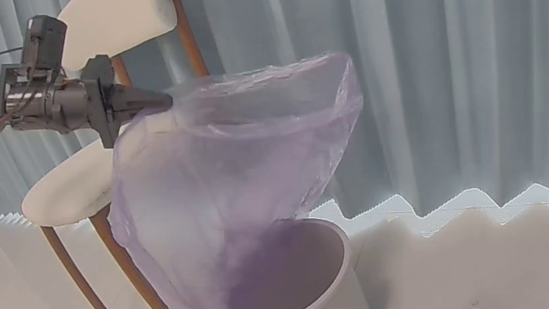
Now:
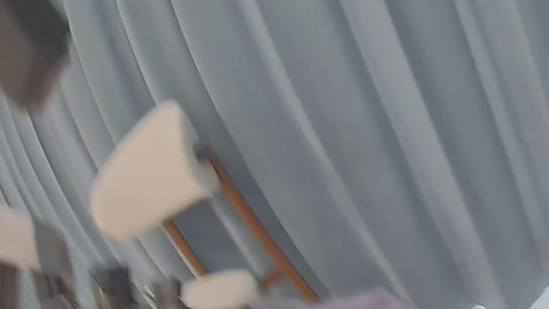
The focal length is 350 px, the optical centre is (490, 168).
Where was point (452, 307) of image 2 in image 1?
[370, 190]
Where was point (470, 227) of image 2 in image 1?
[399, 107]
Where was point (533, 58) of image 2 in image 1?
out of view
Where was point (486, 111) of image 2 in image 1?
[438, 4]
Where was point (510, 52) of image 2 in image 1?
out of view
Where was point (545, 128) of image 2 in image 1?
[486, 30]
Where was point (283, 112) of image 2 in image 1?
out of view
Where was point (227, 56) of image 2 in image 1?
out of view
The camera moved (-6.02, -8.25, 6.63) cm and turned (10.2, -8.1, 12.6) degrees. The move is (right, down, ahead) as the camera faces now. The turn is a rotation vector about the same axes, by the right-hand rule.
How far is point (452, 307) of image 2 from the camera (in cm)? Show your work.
Same point in image 1: (370, 190)
Lens distortion: too large to triangulate
Depth ≈ 86.4 cm
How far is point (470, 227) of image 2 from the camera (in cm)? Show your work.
Same point in image 1: (399, 107)
Lens distortion: small
Without the rotation = (399, 107) rotated by (-10.2, 8.1, -12.6) degrees = (447, 185)
Disparity in y = 185 - 227 = -42 px
Pixels from centre = 185 - 168 = 17 px
Depth = (focal length * move down - pixels from centre * move ahead) / disparity = (350 * (-8.25) - 17 * 6.63) / (-42) = (-2887.5 - 112.71) / (-42) = -3000.21 / (-42) = 71.4 cm
